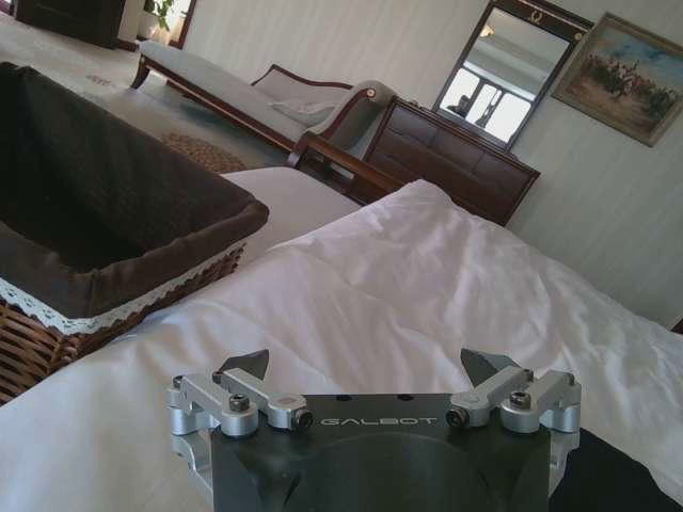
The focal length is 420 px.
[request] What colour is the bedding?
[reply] White
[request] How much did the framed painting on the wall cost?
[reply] The photo can't show its price.
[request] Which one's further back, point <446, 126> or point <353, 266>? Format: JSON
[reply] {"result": "point <446, 126>"}
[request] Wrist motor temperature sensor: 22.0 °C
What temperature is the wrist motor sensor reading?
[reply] 22.0 °C
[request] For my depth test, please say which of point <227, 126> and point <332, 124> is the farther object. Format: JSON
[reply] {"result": "point <227, 126>"}
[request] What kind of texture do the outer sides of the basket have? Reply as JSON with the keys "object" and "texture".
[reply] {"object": "basket", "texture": "woven"}
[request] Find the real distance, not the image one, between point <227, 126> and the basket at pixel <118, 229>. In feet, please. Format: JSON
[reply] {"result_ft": 10.2}
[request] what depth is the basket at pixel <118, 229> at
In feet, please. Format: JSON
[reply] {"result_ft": 2.0}
